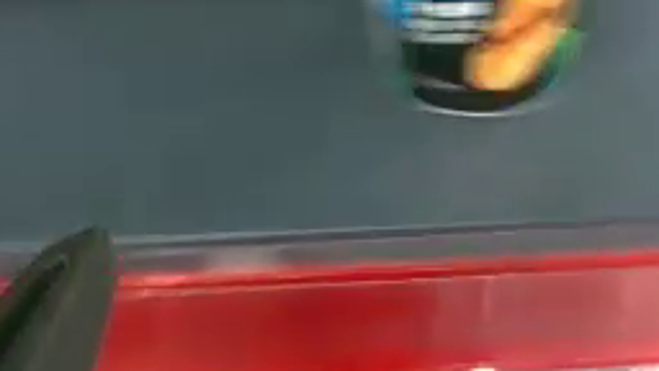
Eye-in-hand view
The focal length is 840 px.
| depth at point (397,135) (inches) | 11.2 |
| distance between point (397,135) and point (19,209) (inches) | 4.8 |
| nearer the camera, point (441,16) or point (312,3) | point (441,16) |
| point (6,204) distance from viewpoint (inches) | 10.2 |
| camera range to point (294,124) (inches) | 11.3 |
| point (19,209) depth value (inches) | 10.1 |
